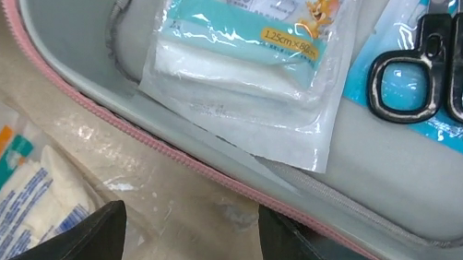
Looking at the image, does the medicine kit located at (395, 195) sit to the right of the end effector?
yes
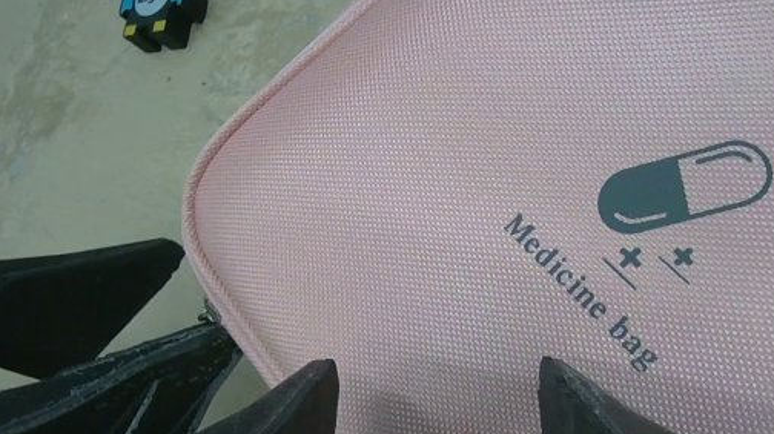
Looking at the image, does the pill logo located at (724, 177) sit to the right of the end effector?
yes
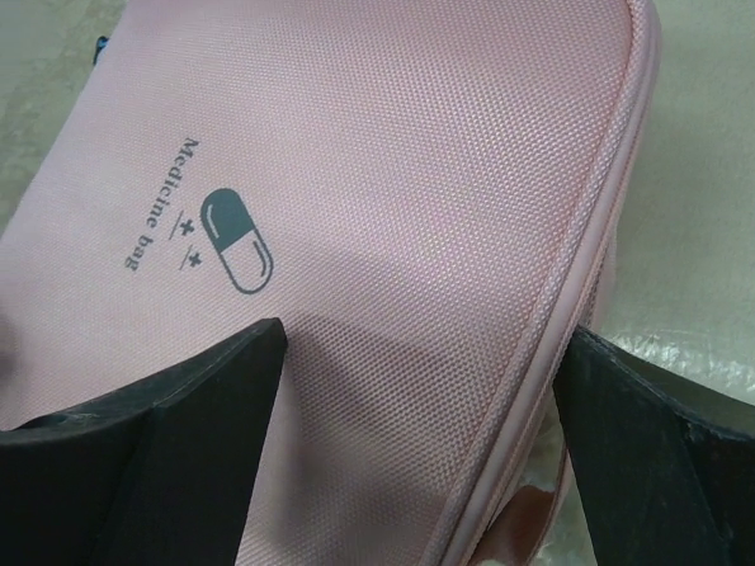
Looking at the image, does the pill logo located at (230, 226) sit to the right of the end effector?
no
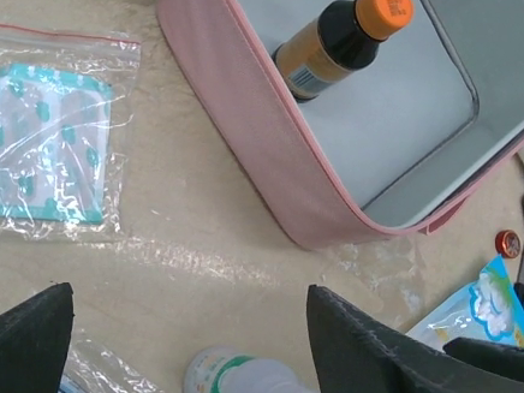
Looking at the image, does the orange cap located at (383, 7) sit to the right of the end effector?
yes
